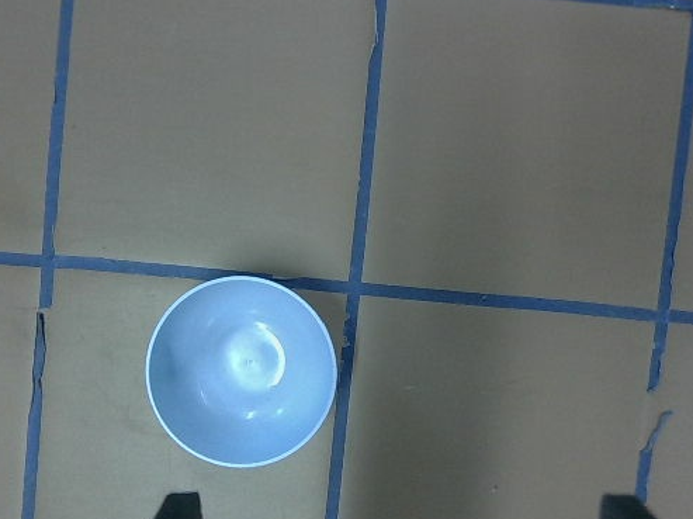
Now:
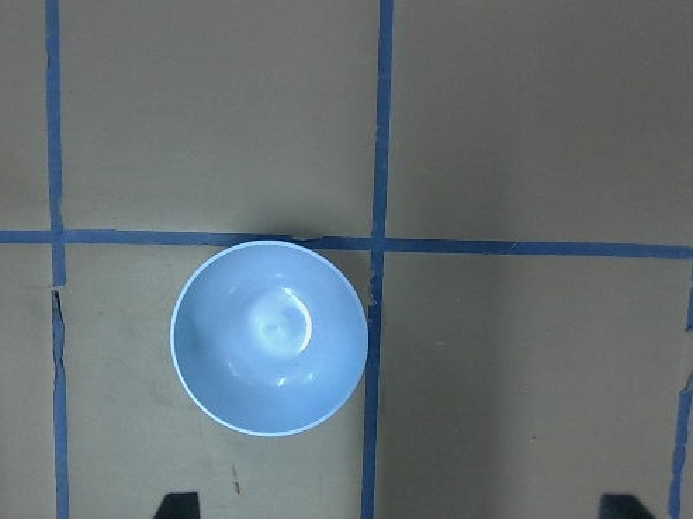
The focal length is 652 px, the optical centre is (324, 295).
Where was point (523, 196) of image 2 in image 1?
[495, 251]
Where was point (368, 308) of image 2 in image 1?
[341, 349]
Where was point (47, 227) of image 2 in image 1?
[38, 251]
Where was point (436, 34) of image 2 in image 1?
[419, 96]
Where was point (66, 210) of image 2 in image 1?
[59, 236]
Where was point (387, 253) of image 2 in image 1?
[363, 297]
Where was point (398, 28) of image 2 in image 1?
[384, 88]
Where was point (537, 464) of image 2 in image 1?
[498, 515]
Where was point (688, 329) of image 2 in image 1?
[649, 390]
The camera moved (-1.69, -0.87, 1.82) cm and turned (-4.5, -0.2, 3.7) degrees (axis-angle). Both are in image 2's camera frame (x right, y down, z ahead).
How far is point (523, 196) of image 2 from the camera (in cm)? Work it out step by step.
Same point in image 1: (495, 251)
Lens distortion: small
Corrected for the turn = (495, 251) rotated by (4.5, 0.2, -3.7) degrees = (494, 188)
Parallax in x = 494 - 523 = -29 px
Pixels from centre = 494 - 324 = 170 px
Depth = (focal length * move right - pixels from centre * move ahead) / parallax = (652 * (-1.69) - 170 * 1.82) / (-29) = (-1101.88 - 309.4) / (-29) = -1411.28 / (-29) = 48.7 cm
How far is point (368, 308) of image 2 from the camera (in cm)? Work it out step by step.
Same point in image 1: (341, 349)
Lens distortion: small
Corrected for the turn = (341, 349) rotated by (4.5, 0.2, -3.7) degrees = (345, 296)
Parallax in x = 345 - 368 = -23 px
Pixels from centre = 345 - 324 = 21 px
Depth = (focal length * move right - pixels from centre * move ahead) / parallax = (652 * (-1.69) - 21 * 1.82) / (-23) = (-1101.88 - 38.22) / (-23) = -1140.1 / (-23) = 49.6 cm
